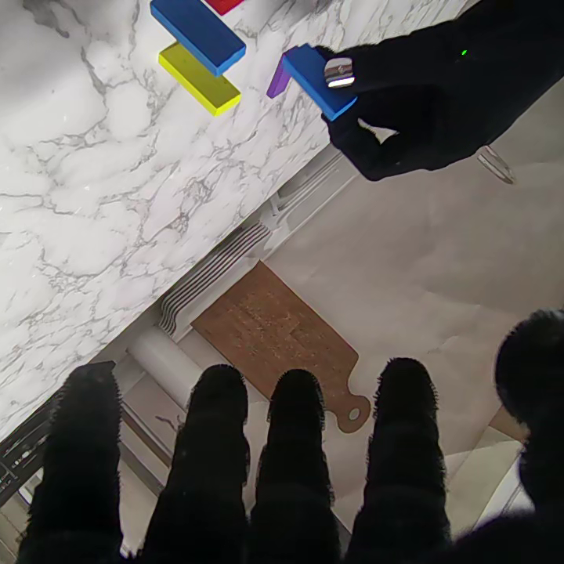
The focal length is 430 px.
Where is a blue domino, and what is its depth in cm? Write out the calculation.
Position in the image: (304, 61)
Edges: (292, 49), (344, 111)
Span in the image = sqrt((344 - 292)^2 + (111 - 49)^2) = 81 px
Physical span: about 4.3 cm
Depth = focal length * physical span / span in the image = 430 * 4.3 / 81 = 22.8 cm
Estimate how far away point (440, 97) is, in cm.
23.2
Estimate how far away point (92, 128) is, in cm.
22.5
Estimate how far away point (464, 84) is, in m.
0.219
